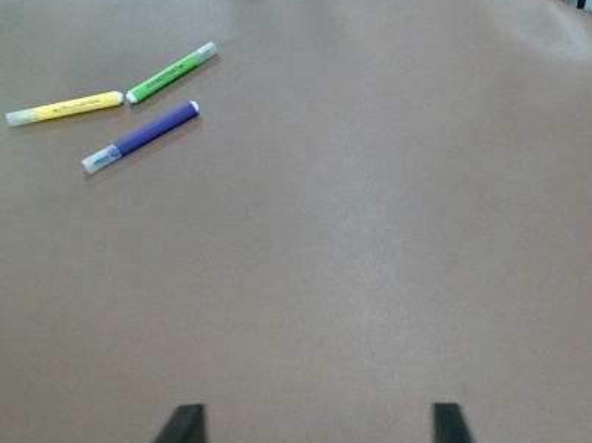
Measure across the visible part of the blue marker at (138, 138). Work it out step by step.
Physical size ≈ 12.7 cm
Opposite edges: (86, 167), (197, 106)
Apparent size = sqrt((197 - 86)^2 + (167 - 106)^2) = 127 px
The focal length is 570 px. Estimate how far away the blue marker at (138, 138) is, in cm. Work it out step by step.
Depth = focal length * physical size / apparent size = 570 * 12.7 / 127 = 57.0 cm
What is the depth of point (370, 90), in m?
0.602
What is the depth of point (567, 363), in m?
0.350
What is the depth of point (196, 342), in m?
0.396
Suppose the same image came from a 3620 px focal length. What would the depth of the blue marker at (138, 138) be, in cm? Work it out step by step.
Depth = focal length * physical size / apparent size = 3620 * 12.7 / 127 = 362.0 cm
